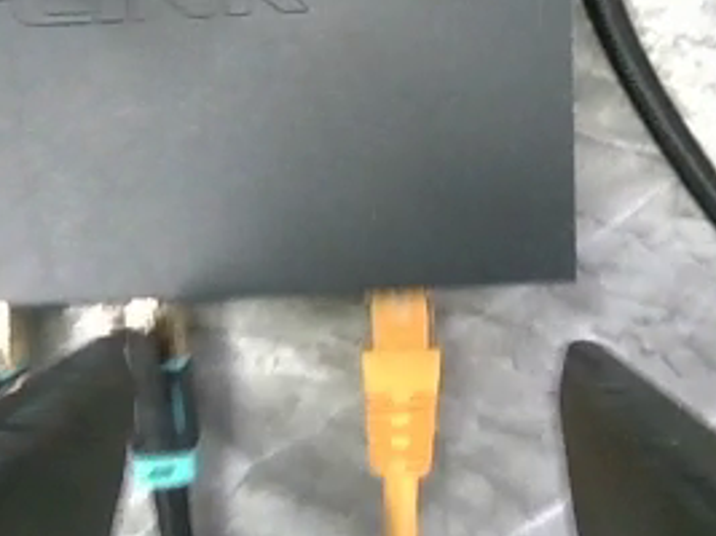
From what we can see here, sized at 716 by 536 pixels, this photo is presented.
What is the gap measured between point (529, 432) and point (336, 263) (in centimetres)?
5.6

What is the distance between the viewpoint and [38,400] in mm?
116

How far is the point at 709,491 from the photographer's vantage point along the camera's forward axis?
0.090 meters

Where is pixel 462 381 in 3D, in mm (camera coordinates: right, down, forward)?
(19, 21, 196)

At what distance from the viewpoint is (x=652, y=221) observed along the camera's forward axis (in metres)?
0.190

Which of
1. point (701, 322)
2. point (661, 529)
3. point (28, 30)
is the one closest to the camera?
point (661, 529)

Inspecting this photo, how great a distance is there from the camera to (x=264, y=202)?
0.166 meters

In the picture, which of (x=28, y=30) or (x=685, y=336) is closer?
(x=28, y=30)

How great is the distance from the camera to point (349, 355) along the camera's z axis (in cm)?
19.5

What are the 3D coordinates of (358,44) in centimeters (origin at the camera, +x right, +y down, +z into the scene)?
(0.0, -3.5, 16.2)

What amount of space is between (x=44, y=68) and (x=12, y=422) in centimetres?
7.3

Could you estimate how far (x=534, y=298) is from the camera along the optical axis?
0.193m

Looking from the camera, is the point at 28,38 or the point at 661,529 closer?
the point at 661,529

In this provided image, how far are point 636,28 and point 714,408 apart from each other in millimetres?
72

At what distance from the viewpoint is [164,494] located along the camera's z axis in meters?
0.188

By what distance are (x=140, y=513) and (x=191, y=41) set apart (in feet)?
0.299

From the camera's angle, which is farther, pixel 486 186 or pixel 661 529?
pixel 486 186

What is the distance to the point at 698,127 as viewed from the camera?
0.188 m

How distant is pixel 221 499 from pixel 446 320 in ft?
0.178

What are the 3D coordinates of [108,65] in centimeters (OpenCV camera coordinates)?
(-3.9, -3.1, 16.3)

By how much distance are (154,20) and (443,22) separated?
45 mm

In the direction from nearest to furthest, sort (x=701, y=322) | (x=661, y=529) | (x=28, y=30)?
(x=661, y=529) < (x=28, y=30) < (x=701, y=322)

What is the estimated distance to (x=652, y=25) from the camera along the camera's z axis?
18.5 centimetres
